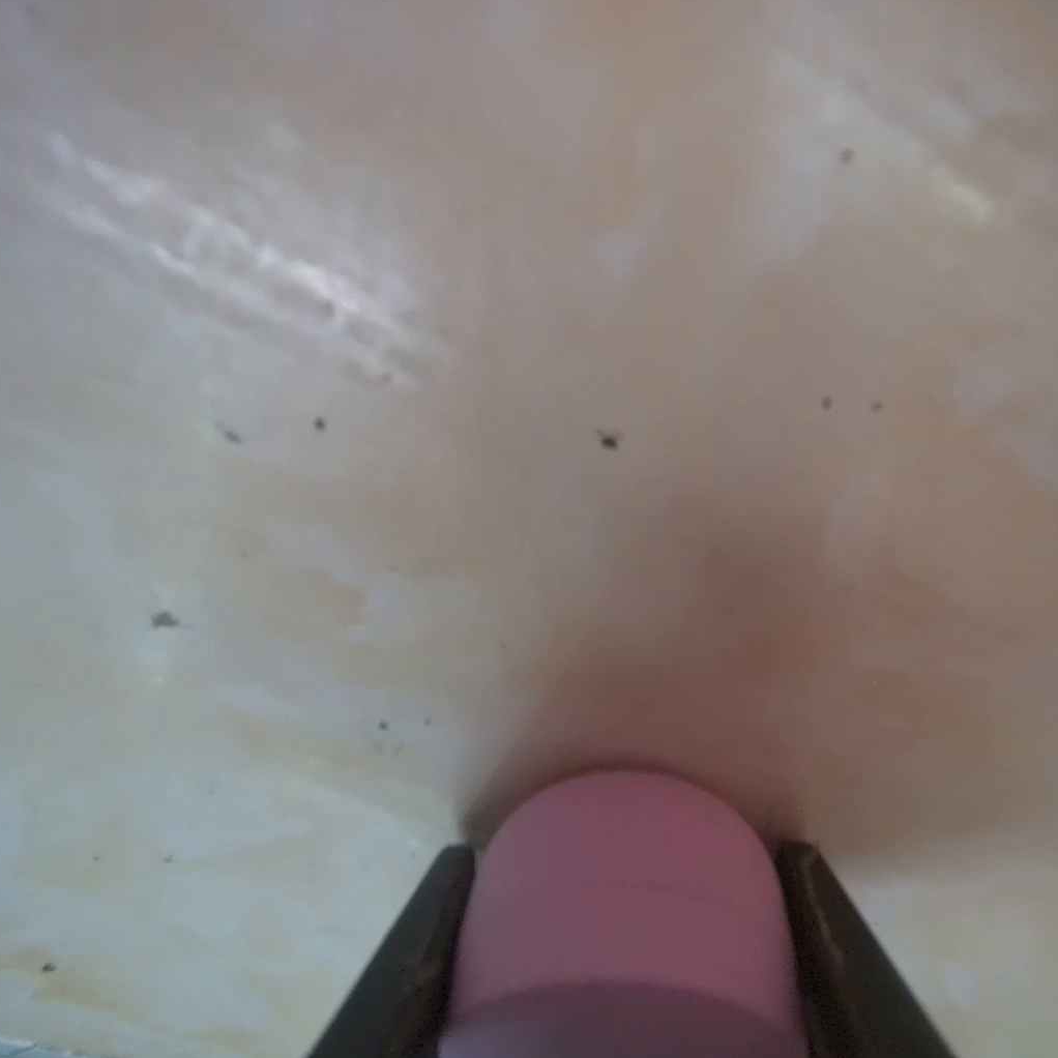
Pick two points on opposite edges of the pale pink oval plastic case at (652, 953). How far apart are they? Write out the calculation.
True size: about 3.6 cm
Opposite edges: (457, 953), (792, 953)
Size in pixels = 792 - 457 = 335 px
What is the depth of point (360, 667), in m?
0.08
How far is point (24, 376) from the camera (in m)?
0.06
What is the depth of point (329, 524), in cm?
7.0
